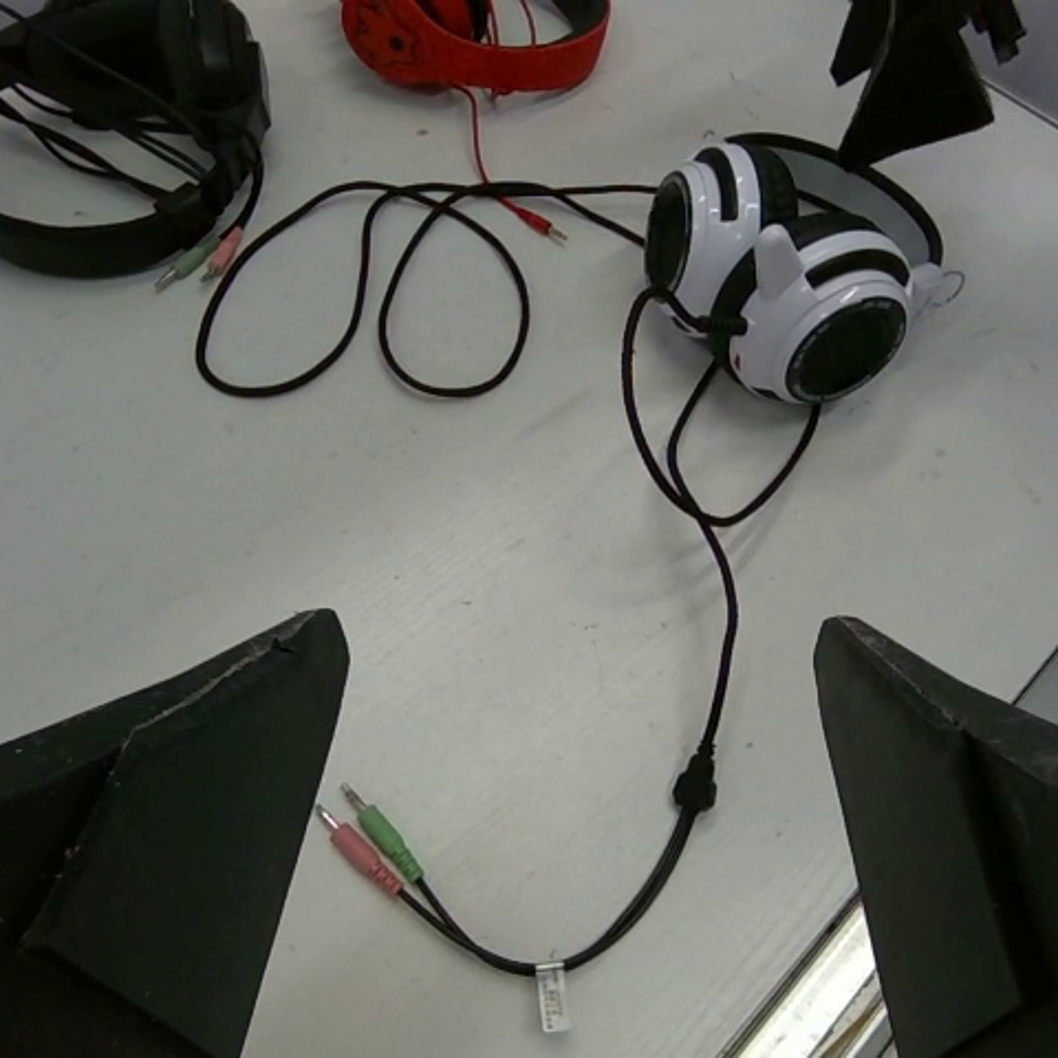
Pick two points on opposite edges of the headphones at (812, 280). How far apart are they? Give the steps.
True size: about 14.5 cm
Edge pixels: (663, 185), (902, 338)
Size in pixels = sqrt((902 - 663)^2 + (338 - 185)^2) = 284 px
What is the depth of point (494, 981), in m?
0.316
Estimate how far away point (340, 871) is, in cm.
32.8
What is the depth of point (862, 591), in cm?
41.9
